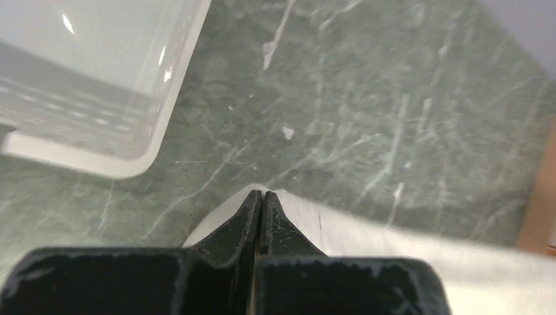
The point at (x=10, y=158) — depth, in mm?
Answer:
Maybe 205 mm.
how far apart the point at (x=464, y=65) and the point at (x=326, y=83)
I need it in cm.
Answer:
Approximately 23.4 cm.
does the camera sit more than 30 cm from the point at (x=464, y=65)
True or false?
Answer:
true
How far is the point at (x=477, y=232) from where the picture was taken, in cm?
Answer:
Close to 47.3 cm.
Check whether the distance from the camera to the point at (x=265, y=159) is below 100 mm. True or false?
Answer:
false
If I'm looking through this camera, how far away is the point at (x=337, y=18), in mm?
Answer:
About 313 mm from the camera.
